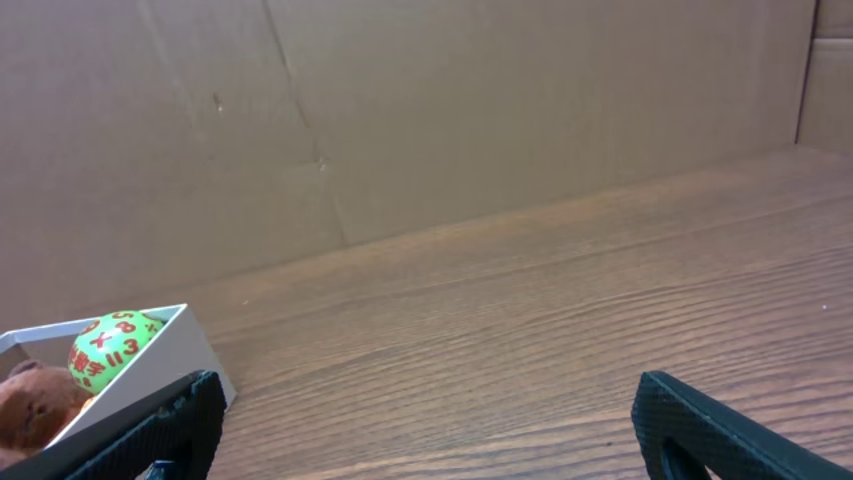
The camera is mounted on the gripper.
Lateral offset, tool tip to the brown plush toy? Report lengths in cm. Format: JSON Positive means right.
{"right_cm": -27.9}

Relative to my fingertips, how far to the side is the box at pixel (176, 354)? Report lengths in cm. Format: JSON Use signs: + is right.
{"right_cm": -19.4}

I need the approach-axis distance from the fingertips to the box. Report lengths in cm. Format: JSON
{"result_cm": 19.5}

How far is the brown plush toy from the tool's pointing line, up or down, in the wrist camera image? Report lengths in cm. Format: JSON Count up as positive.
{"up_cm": -16.7}

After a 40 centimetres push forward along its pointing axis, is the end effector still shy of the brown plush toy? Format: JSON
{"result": false}

